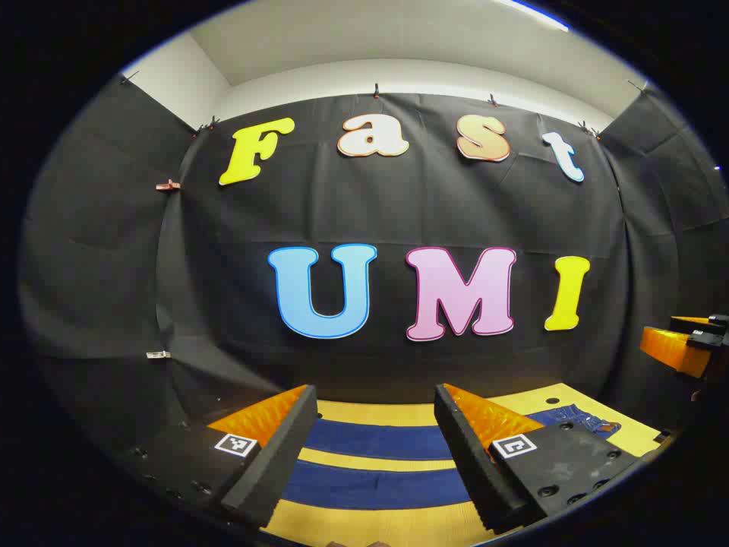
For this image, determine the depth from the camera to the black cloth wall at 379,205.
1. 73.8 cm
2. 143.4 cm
1
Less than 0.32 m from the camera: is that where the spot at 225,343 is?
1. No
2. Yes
1
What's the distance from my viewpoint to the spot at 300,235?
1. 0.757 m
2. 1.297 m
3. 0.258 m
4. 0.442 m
1
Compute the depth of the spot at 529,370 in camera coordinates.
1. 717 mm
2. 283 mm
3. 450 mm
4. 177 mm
1
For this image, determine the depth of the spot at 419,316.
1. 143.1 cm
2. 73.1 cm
2
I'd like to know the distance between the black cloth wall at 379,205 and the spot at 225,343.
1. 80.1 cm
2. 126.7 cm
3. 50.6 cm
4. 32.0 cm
1
